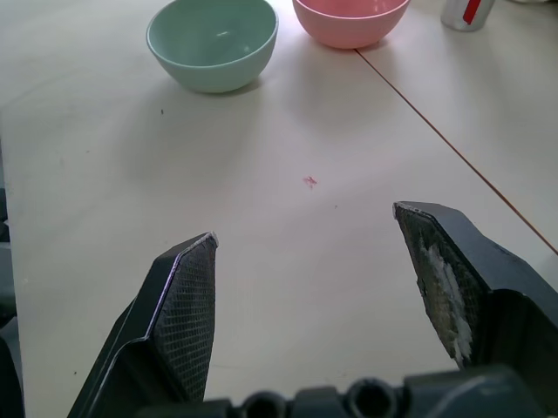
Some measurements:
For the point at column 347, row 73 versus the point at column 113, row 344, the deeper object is the point at column 347, row 73.
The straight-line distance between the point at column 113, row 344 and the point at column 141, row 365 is 6 millimeters.
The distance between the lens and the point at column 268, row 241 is 266 millimeters.
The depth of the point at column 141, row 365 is 62 millimeters.
